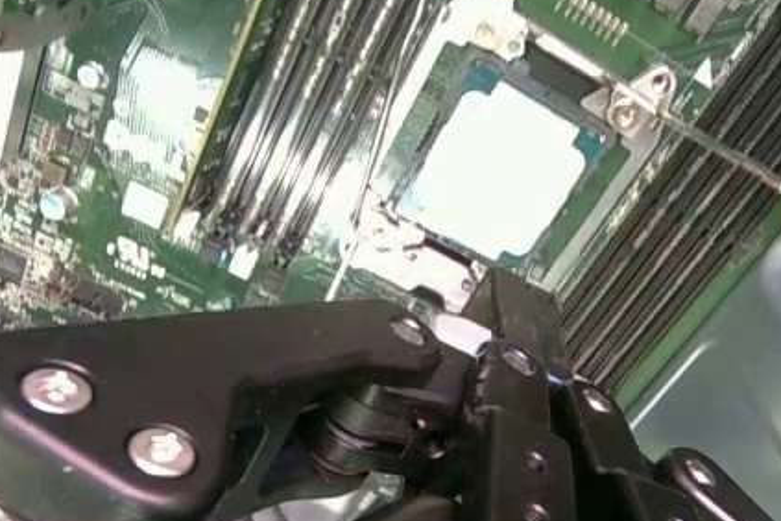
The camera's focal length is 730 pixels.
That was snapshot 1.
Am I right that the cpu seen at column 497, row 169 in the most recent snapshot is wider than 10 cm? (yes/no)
No

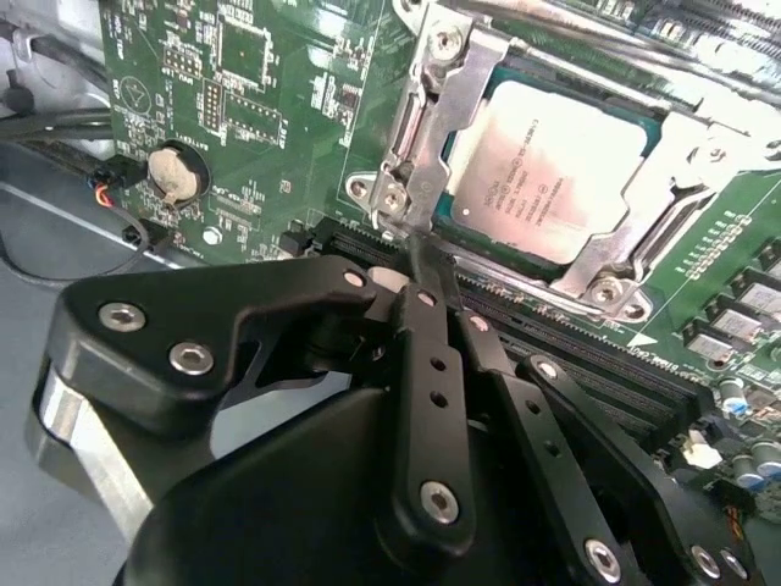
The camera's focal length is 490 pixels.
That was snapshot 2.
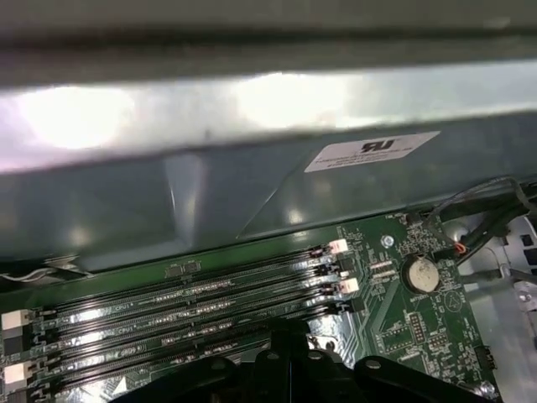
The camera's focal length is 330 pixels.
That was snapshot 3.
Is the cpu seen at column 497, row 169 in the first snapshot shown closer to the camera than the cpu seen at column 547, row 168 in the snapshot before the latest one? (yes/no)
No

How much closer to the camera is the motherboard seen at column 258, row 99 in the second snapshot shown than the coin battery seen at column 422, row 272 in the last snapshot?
4.4 cm

